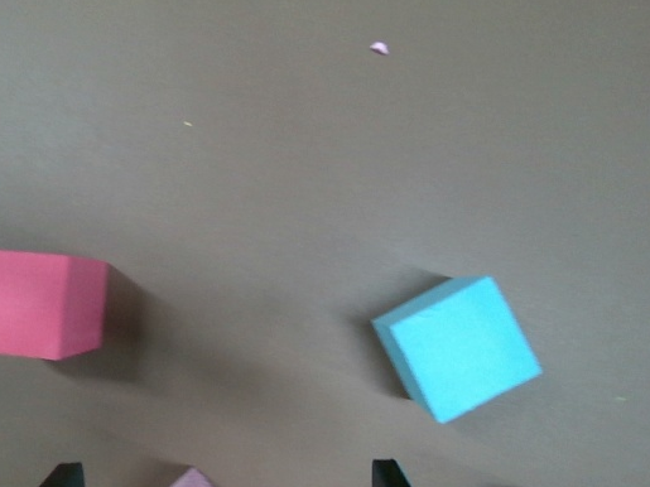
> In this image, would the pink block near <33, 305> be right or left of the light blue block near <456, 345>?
Left.
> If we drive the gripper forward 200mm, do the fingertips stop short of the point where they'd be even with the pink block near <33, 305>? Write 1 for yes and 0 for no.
0
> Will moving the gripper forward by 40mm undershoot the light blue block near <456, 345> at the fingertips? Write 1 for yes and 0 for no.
1
